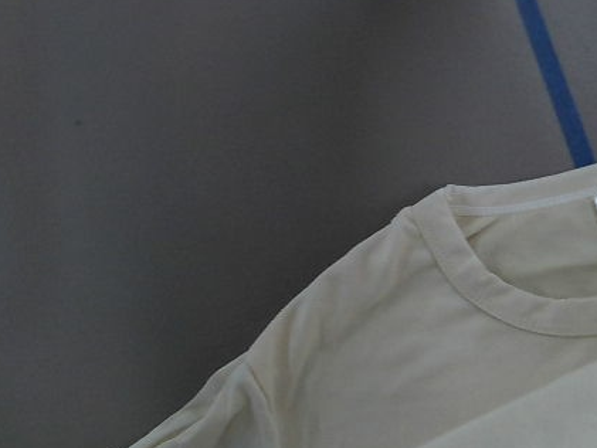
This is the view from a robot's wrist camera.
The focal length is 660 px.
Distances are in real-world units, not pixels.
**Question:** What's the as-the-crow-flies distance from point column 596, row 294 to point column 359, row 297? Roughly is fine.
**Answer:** about 111 millimeters

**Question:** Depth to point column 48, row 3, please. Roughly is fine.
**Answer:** about 446 millimeters

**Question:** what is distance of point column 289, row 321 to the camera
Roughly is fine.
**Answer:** about 341 millimeters

